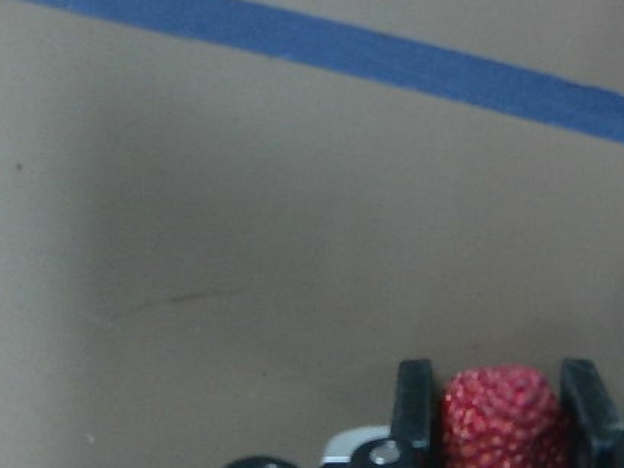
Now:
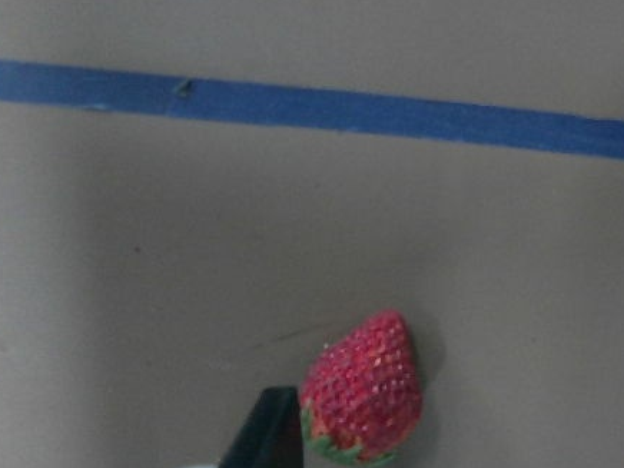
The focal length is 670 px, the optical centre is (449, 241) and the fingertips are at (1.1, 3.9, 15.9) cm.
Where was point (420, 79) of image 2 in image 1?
[372, 7]
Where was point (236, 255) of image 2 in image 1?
[133, 192]
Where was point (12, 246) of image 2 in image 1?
out of view
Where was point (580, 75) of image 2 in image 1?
[566, 28]
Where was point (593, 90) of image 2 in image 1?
[580, 49]
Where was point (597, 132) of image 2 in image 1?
[578, 101]
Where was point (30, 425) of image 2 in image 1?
out of view
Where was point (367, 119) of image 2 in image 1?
[304, 47]
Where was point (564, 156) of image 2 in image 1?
[536, 126]
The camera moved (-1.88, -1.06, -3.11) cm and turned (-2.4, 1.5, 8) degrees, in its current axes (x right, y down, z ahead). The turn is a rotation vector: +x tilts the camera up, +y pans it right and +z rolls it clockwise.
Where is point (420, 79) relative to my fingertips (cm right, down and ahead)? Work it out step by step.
Same point in image 1: (372, 7)
Lens distortion: small
With the camera's turn undone = (372, 7) rotated by (2.4, -1.5, -8) degrees = (318, -11)
Shift in x = 318 - 420 = -102 px
Pixels from centre = 318 - 449 = -131 px
Depth = (focal length * move right - pixels from centre * move ahead) / shift = (670 * (-1.88) - (-131) * (-3.11)) / (-102) = (-1259.6 - 407.41) / (-102) = -1667.01 / (-102) = 16.3 cm
Right of the camera = (x - centre x) * depth / focal length = (420 - 449) * 16.3 / 670 = -0.7 cm
Down from the camera = (y - centre y) * depth / focal length = (79 - 241) * 16.3 / 670 = -3.9 cm
From the fingertips = (right, down, depth) - fingertips = (-0.7, -3.9, 16.3) - (1.1, 3.9, 15.9) = (-1.8, -7.8, 0.4) cm
Between the fingers? no
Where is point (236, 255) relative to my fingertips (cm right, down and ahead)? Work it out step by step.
Same point in image 1: (133, 192)
Lens distortion: small
With the camera's turn undone = (133, 192) rotated by (2.4, -1.5, -8) degrees = (105, 209)
Shift in x = 105 - 236 = -131 px
Pixels from centre = 105 - 449 = -344 px
Depth = (focal length * move right - pixels from centre * move ahead) / shift = (670 * (-1.88) - (-344) * (-3.11)) / (-131) = (-1259.6 - 1069.84) / (-131) = -2329.44 / (-131) = 17.8 cm
Right of the camera = (x - centre x) * depth / focal length = (236 - 449) * 17.8 / 670 = -5.7 cm
Down from the camera = (y - centre y) * depth / focal length = (255 - 241) * 17.8 / 670 = 0.4 cm
From the fingertips = (right, down, depth) - fingertips = (-5.7, 0.4, 17.8) - (1.1, 3.9, 15.9) = (-6.8, -3.5, 1.9) cm
Between the fingers? no
